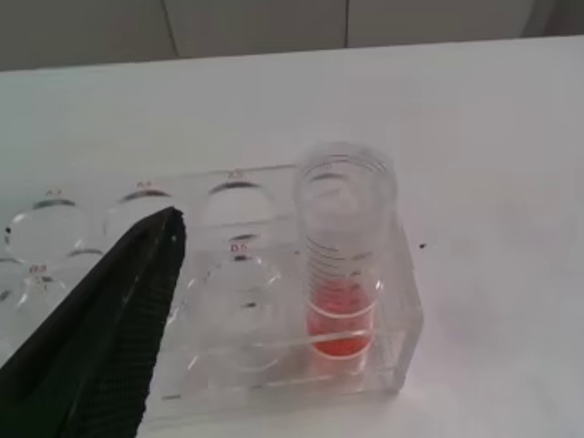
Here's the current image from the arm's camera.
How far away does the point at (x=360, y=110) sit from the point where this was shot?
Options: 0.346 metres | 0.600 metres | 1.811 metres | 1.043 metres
0.346 metres
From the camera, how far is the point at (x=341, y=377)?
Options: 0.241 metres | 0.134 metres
0.241 metres
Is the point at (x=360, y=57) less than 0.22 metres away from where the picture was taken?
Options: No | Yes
No
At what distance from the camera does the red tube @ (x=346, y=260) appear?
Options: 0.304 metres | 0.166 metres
0.166 metres
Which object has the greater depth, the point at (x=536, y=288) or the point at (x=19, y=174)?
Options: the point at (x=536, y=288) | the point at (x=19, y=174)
the point at (x=19, y=174)
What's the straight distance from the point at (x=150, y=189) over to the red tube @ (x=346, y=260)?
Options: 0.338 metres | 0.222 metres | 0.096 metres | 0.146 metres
0.096 metres
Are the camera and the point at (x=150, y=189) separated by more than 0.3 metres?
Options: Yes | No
No
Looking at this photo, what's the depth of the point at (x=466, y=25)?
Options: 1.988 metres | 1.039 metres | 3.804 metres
1.039 metres
